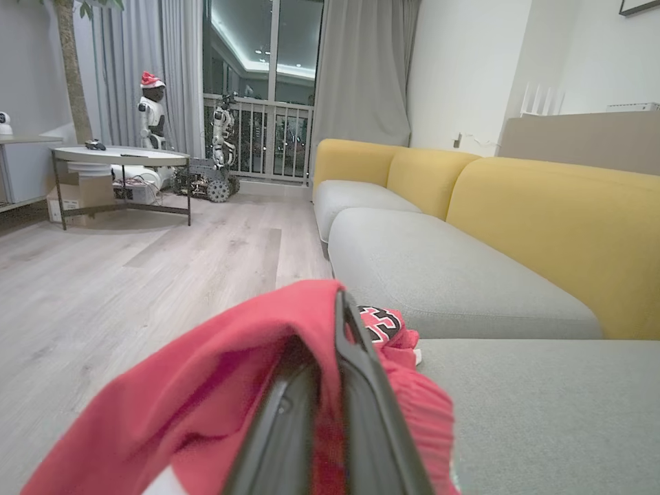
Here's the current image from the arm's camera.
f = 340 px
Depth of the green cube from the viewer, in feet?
not in the image

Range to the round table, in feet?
6.6

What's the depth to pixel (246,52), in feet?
12.7

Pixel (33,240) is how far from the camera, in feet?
6.1

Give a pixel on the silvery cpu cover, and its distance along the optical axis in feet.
no silvery cpu cover in view

